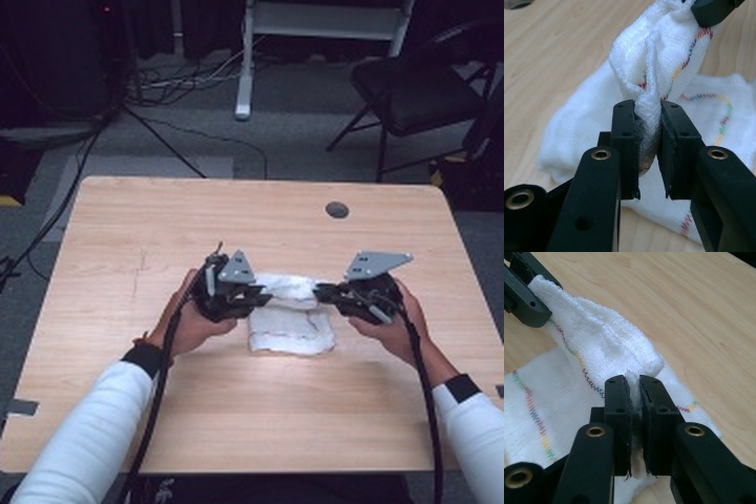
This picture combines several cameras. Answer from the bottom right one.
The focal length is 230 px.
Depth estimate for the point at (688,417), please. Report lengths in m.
0.196 m
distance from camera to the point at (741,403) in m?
0.216 m
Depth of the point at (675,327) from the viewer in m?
0.265 m
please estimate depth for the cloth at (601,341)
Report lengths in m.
0.115 m
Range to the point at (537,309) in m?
0.125 m
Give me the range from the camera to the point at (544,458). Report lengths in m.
0.158 m
